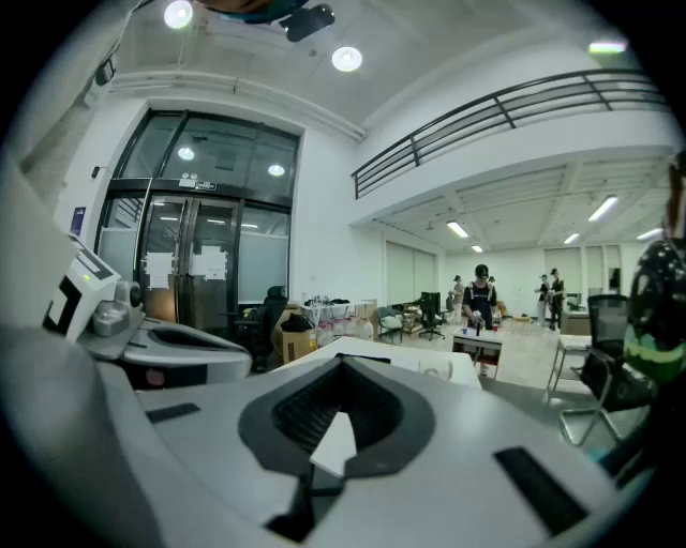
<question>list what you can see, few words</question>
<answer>glass doors, tables, chairs, people, cardboard box, railing, ceiling lights</answer>
<question>Out of pixel (x=272, y=133) and the spot @ (x=435, y=370), which one is the farther away?</question>
<answer>Pixel (x=272, y=133).</answer>
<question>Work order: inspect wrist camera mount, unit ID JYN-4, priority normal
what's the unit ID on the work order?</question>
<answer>JYN-4</answer>
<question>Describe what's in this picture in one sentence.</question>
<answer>A fisheye view over a grey and black device shows a white, high-ceilinged room with dark-framed glass doors, a railed balcony, tables, chairs and several people in the background.</answer>
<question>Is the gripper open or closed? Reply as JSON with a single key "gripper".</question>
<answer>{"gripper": "unclear"}</answer>
<question>Estimate the distance from the camera to pixel (x=220, y=255).</question>
<answer>Roughly 2.18 m.</answer>
<question>Depth of pixel (x=426, y=290) from the viewer?</question>
<answer>Roughly 5.30 m.</answer>
<question>what is distance of pixel (x=466, y=380) to the camera</question>
<answer>Roughly 0.43 m.</answer>
